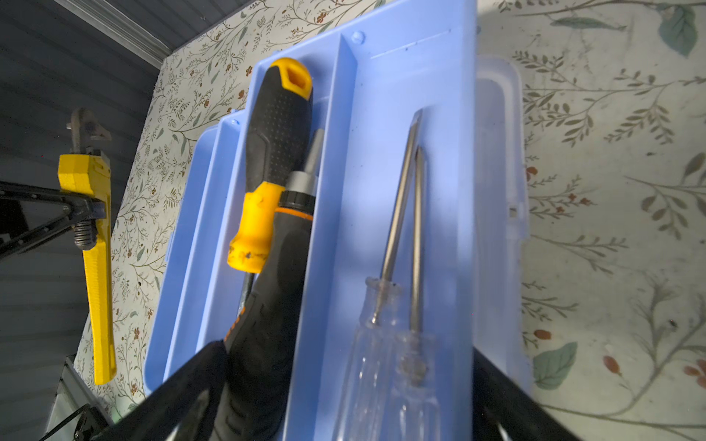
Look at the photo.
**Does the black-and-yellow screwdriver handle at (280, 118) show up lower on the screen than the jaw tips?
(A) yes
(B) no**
(B)

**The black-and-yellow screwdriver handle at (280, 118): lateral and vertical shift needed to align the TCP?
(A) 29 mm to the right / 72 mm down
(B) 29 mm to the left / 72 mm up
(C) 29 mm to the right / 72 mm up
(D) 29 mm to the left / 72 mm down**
(B)

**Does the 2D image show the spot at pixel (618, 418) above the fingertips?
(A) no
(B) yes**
(A)

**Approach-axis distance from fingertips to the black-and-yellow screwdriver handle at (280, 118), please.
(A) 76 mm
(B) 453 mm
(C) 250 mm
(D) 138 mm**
(A)

